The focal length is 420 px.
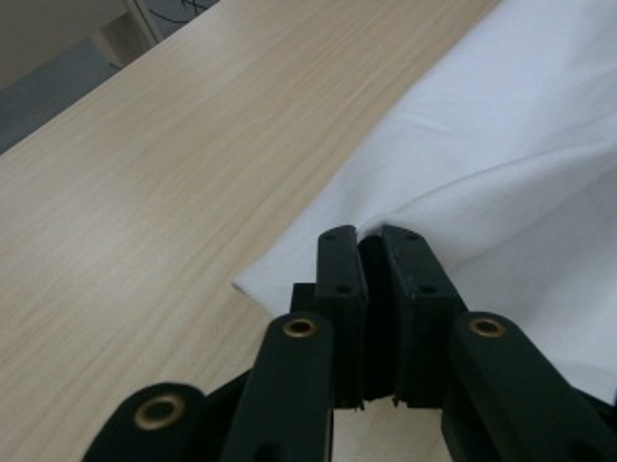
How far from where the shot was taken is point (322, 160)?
0.246 meters

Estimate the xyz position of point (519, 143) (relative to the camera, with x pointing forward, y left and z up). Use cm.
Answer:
(16.4, -8.5, 3.6)

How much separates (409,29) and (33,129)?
6.428 feet

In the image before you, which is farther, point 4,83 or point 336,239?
point 4,83

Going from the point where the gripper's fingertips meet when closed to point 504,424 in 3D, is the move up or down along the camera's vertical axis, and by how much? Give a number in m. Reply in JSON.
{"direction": "down", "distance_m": 0.017}

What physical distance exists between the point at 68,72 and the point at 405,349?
2451 mm

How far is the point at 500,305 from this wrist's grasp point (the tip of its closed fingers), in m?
0.079

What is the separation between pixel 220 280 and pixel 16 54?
1.422 m

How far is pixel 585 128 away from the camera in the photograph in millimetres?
154

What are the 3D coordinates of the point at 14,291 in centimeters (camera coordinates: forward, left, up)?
(24.3, 16.4, -3.4)

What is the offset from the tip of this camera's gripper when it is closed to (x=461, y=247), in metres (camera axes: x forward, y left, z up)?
(0.011, -0.030, 0.003)

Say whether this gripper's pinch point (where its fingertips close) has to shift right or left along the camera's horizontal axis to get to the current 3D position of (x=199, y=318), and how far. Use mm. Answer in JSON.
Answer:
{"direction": "left", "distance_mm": 68}

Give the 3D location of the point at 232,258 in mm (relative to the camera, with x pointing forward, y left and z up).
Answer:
(218, 39, -14)

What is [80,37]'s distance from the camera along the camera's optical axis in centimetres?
135.4

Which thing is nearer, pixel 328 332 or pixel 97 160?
pixel 328 332

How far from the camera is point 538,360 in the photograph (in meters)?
0.060

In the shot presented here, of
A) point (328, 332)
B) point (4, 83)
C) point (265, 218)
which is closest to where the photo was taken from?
point (328, 332)

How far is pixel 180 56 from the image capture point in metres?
0.368

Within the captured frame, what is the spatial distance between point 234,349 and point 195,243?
0.227ft

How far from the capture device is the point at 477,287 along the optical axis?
0.163 metres

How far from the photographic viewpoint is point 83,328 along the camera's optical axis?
215mm

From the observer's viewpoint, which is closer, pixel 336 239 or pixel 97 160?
pixel 336 239

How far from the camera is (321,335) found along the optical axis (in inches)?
2.73

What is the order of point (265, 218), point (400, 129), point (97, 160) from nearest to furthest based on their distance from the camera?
point (400, 129) → point (265, 218) → point (97, 160)

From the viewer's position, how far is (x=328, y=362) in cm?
6.3

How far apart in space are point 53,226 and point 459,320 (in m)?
0.272

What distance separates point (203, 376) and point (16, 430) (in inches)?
3.42
